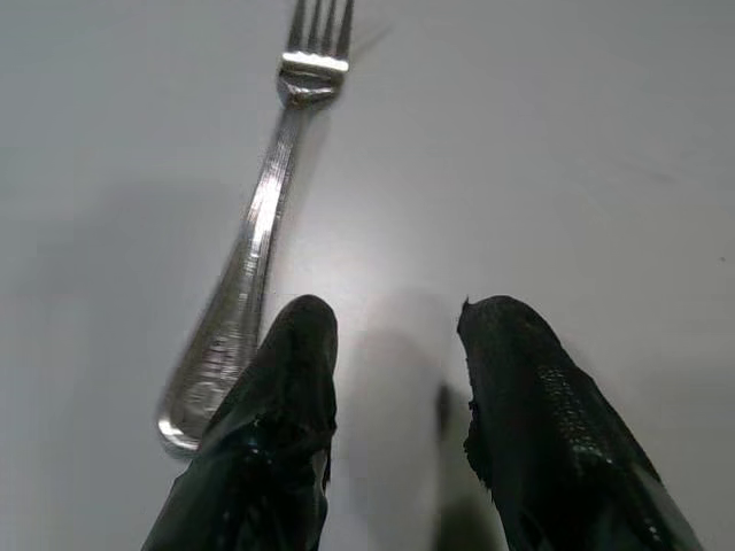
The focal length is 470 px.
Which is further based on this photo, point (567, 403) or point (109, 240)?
point (109, 240)

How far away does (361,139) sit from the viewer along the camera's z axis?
6.05 inches

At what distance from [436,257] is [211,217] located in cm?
6.6

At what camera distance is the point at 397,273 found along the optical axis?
5.24 inches

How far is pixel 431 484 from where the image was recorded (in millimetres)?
107

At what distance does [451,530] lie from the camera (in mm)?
103

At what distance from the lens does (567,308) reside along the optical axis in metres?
0.13

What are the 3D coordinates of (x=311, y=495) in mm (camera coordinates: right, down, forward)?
(-8, 33, 68)

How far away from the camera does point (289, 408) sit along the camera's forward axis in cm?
6.8

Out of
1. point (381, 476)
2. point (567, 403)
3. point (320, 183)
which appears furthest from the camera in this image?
point (320, 183)

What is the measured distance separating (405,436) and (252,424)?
0.06m

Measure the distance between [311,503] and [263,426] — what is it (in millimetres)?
15

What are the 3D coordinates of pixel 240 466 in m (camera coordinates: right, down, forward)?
(-0.017, 0.026, 0.061)

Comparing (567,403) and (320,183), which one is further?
(320,183)

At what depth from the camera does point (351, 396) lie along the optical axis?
11.4cm

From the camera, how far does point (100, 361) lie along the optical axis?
11.7 centimetres

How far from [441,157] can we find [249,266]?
7.2cm

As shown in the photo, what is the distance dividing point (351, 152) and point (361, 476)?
0.10 m

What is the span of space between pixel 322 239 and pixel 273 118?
48 millimetres

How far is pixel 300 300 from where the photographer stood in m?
0.10

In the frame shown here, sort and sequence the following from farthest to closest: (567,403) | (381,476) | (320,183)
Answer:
(320,183), (381,476), (567,403)

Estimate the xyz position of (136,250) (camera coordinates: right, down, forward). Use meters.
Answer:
(-0.065, -0.006, 0.131)

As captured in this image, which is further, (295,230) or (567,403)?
(295,230)
